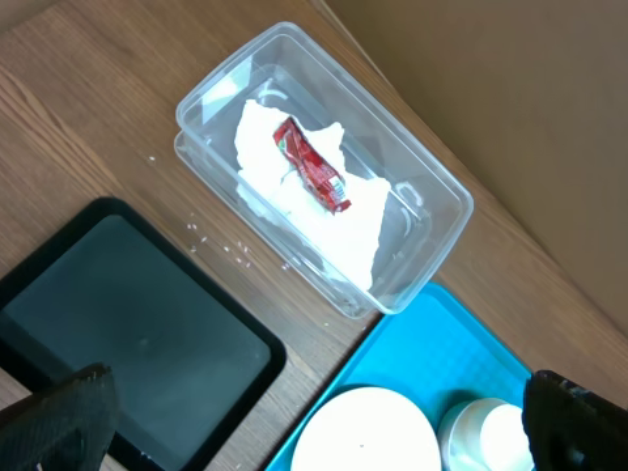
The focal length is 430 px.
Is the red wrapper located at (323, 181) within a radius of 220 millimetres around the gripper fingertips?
nope

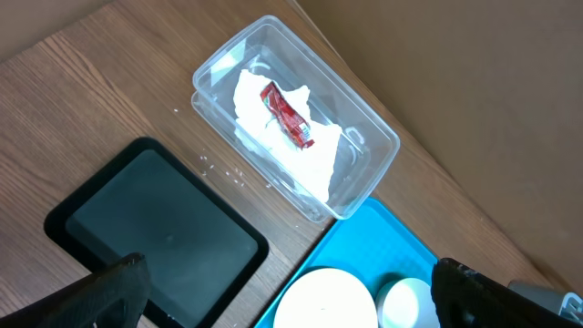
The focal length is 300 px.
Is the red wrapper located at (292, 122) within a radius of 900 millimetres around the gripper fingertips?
yep

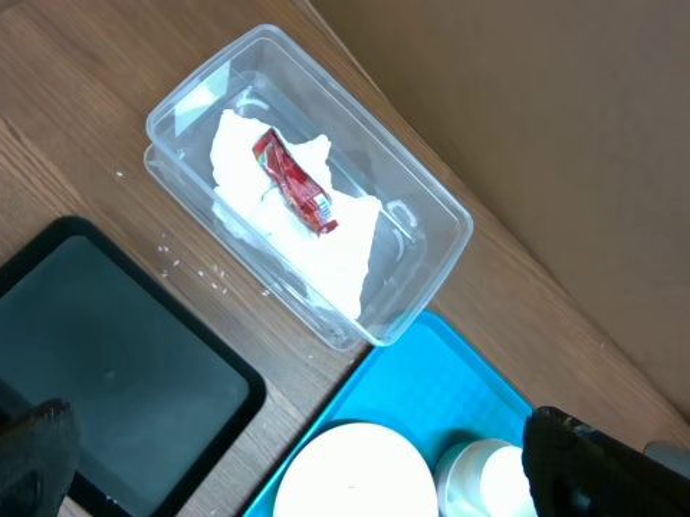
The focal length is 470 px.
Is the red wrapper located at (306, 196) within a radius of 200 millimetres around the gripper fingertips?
nope

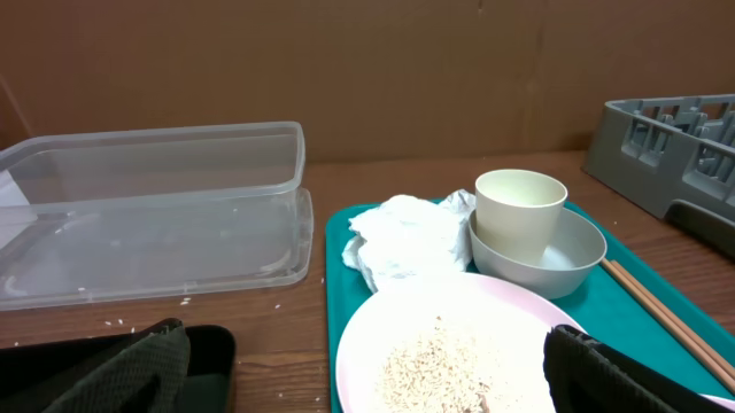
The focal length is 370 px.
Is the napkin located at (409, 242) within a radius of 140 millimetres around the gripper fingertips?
nope

